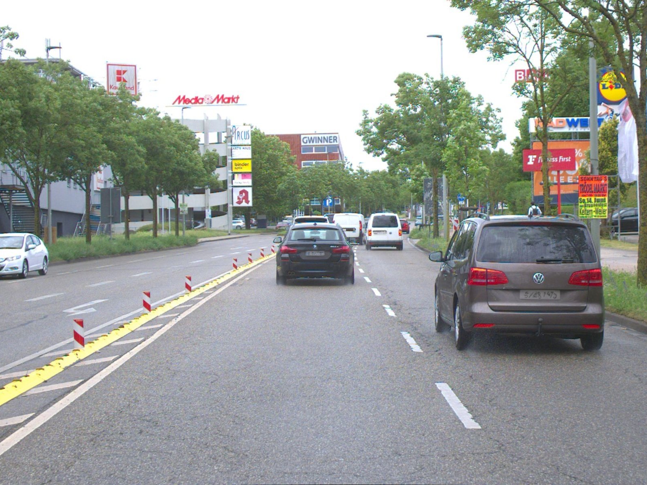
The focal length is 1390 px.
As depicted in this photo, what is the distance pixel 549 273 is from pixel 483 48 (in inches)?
714

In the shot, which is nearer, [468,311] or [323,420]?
[323,420]

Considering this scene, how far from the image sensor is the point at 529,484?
8.27 meters

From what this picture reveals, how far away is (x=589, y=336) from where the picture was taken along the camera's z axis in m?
15.2

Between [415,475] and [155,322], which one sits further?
[155,322]

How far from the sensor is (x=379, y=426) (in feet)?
35.0

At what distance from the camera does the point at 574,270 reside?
50.2ft

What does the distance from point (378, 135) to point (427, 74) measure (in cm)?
405

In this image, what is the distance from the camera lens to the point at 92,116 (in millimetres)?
64863

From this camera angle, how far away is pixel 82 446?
974 cm

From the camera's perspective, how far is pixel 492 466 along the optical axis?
8927 millimetres

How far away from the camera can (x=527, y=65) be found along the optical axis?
3206 centimetres

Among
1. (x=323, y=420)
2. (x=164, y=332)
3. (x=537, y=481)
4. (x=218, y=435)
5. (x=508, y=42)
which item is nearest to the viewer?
(x=537, y=481)

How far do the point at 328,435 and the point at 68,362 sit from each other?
511cm

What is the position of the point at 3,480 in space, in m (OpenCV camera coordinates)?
(-1.93, 1.43, 8.40)

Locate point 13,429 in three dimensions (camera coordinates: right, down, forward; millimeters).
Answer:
(-2335, 1404, 10484)

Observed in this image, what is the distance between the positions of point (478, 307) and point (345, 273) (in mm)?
15980

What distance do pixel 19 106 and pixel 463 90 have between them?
20.1 metres

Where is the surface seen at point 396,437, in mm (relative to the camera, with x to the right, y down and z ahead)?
(529, 1397, 10007)

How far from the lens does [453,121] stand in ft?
204

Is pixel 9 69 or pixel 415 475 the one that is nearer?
pixel 415 475

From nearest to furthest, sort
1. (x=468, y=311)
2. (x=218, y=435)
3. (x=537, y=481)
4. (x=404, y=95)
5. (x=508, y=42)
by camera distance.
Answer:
(x=537, y=481) < (x=218, y=435) < (x=468, y=311) < (x=508, y=42) < (x=404, y=95)

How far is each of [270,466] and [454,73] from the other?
5420cm
